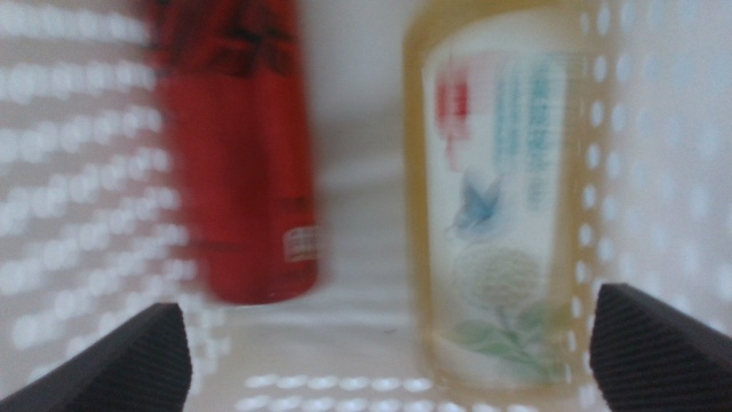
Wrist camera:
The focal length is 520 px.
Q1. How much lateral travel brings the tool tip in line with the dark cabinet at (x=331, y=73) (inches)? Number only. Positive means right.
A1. Not in this picture.

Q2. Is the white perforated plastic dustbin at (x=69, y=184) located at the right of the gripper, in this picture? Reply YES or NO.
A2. NO.

